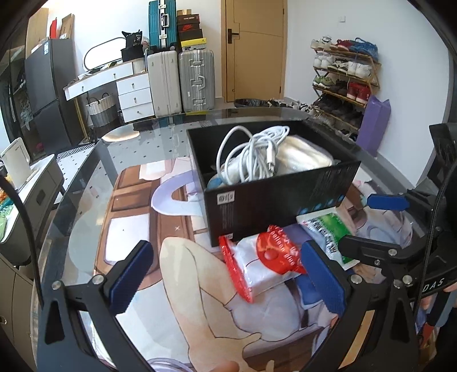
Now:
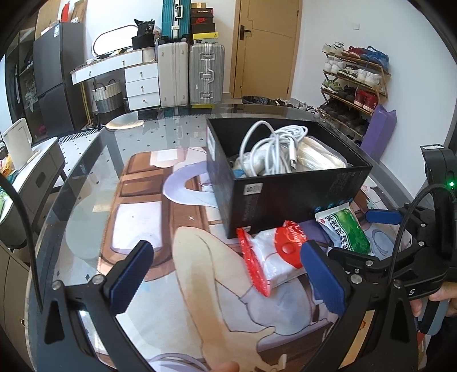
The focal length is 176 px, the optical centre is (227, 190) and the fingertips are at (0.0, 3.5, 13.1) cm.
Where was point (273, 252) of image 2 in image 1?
[254, 259]
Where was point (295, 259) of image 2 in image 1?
[278, 265]
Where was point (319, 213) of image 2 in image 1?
[302, 216]
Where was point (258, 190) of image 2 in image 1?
[231, 198]
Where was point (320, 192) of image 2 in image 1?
[303, 194]
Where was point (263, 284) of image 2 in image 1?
[246, 291]
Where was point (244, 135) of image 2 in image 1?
[220, 142]
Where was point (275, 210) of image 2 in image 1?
[257, 216]
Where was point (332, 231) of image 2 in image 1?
[315, 233]
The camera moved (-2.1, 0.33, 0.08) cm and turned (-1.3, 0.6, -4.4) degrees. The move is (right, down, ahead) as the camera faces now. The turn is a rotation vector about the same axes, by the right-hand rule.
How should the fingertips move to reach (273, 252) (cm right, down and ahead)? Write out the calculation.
Same point in image 1: (254, 259)
Lens distortion: too large to triangulate
Depth by eye ≈ 13.2 cm
Right of the camera ≈ 3.7 cm
Down from the camera ≈ 5.0 cm
From the fingertips = (right, down, depth) - fingertips = (3.7, 5.0, 13.2) - (0.0, 3.5, 13.1) = (3.7, 1.5, 0.1) cm
Would the fingertips close on that exact spot? maybe
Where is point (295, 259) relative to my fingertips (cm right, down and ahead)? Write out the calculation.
Same point in image 1: (278, 265)
Lens distortion: too large to triangulate
Depth by eye ≈ 12.6 cm
Right of the camera ≈ 5.4 cm
Down from the camera ≈ 5.6 cm
From the fingertips = (right, down, depth) - fingertips = (5.4, 5.6, 12.6) - (0.0, 3.5, 13.1) = (5.4, 2.1, -0.5) cm
Would the fingertips close on that exact spot? no
